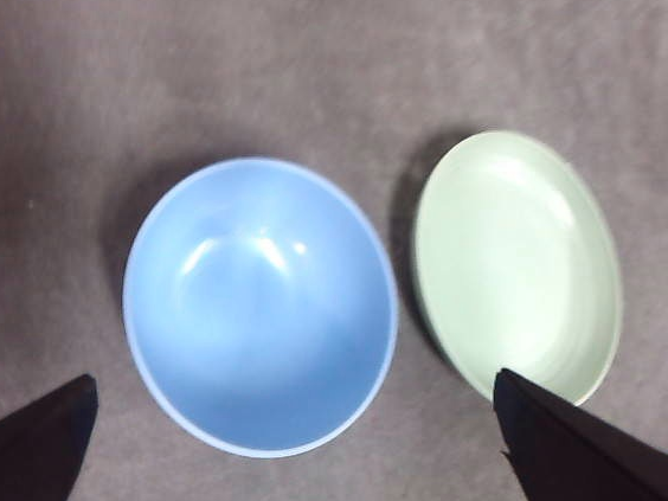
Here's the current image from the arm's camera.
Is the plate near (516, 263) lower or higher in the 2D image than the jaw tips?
higher
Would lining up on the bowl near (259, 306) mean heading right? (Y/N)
N
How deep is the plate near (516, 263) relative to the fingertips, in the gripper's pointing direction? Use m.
approximately 0.264 metres
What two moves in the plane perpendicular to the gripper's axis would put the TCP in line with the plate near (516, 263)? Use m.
right by 0.159 metres; down by 0.071 metres
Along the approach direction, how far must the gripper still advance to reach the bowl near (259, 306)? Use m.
approximately 0.164 metres
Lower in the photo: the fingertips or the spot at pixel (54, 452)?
the spot at pixel (54, 452)
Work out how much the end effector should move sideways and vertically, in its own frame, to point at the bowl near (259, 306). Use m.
left by 0.022 metres; down by 0.058 metres
